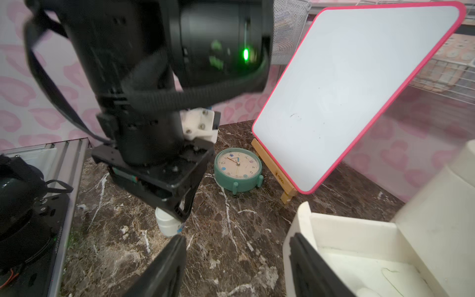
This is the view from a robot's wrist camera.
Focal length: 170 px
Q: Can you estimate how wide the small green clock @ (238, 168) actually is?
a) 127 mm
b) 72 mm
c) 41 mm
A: a)
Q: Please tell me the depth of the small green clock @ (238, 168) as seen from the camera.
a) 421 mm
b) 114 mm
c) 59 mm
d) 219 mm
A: a)
